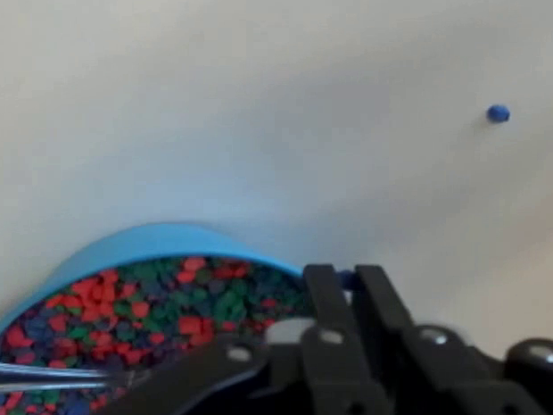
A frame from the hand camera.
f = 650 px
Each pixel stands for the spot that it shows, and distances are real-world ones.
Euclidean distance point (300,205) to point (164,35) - 10 centimeters
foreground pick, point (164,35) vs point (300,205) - point (164,35)
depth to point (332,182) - 31 centimeters
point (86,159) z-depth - 27 centimeters
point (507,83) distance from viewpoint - 31 centimeters
